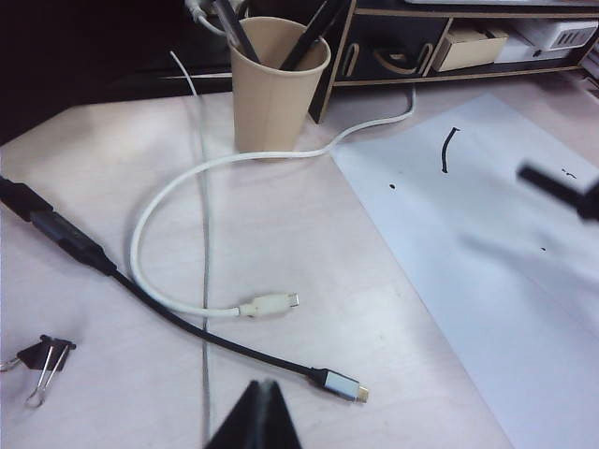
(1) In 3D, how far are the fingertips from the tan paper cup? Reply in plain English.
Solution: The gap between the jaw tips and the tan paper cup is about 0.249 m.
(2) What's the along-axis gap between the gripper tips and the white paper sheet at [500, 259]? Reply in plain English.
Solution: Counting only the direction the gripper points, the white paper sheet is ahead of the jaw tips by 0.229 m.
(3) To center the gripper on the white paper sheet, go left or right? Reply in plain English.
Solution: The side of the gripper that the white paper sheet is on is the right.
